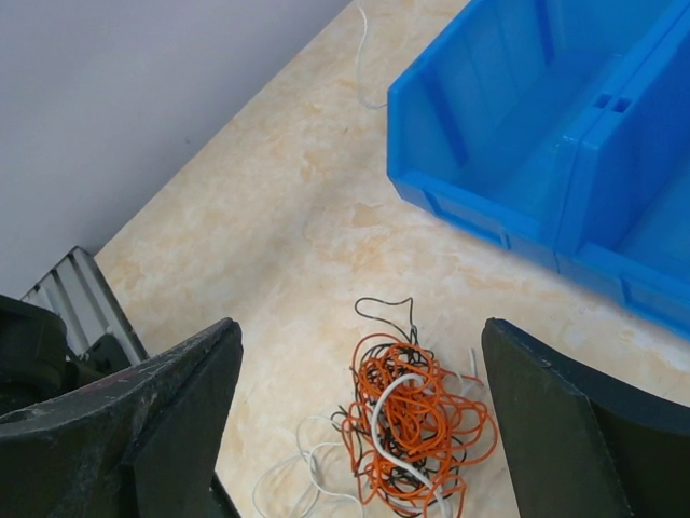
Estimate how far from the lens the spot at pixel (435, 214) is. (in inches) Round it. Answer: 14 inches
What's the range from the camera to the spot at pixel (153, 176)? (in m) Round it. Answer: 0.69 metres
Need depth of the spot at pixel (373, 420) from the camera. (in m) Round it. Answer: 0.25 metres
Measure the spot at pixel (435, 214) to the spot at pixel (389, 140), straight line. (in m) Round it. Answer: 0.07 metres
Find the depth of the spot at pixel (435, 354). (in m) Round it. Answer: 0.34 metres
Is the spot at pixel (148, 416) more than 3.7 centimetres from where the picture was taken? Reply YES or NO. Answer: YES
